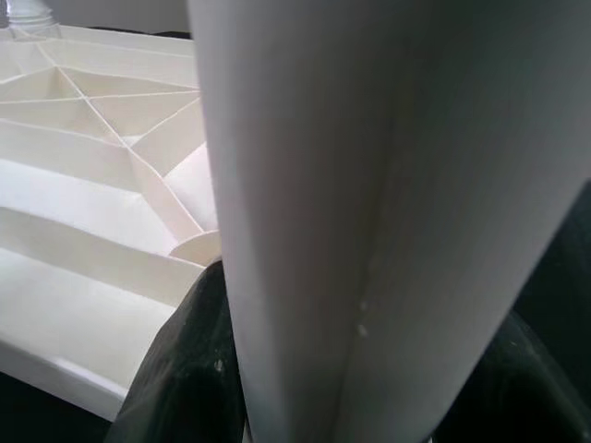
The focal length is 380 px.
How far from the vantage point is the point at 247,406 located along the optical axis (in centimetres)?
6.5

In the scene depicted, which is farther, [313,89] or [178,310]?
[178,310]

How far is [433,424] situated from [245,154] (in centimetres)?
5.3

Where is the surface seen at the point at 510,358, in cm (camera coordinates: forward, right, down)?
(5.9, 3.4, 2.2)

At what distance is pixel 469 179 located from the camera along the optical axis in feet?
0.154

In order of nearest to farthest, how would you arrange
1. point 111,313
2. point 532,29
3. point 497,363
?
point 532,29 → point 497,363 → point 111,313

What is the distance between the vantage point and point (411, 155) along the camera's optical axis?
46 millimetres

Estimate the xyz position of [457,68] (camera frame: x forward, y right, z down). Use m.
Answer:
(0.041, 0.018, -0.016)

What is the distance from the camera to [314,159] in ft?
0.158

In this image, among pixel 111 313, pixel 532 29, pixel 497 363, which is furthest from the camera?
pixel 111 313

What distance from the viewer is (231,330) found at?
0.062 metres

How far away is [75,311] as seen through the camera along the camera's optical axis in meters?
0.167

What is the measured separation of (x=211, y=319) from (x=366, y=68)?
45 mm

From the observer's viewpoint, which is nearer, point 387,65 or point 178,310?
point 387,65

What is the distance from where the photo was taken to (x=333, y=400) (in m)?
0.057

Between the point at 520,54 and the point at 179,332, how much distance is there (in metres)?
0.061

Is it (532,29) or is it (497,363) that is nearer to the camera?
(532,29)

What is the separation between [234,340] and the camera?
6.1cm

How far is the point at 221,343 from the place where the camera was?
6.0 centimetres

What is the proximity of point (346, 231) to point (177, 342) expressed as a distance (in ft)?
0.107

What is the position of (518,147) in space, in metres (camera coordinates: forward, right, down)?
(0.046, 0.028, -0.009)

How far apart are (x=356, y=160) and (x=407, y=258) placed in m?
0.016
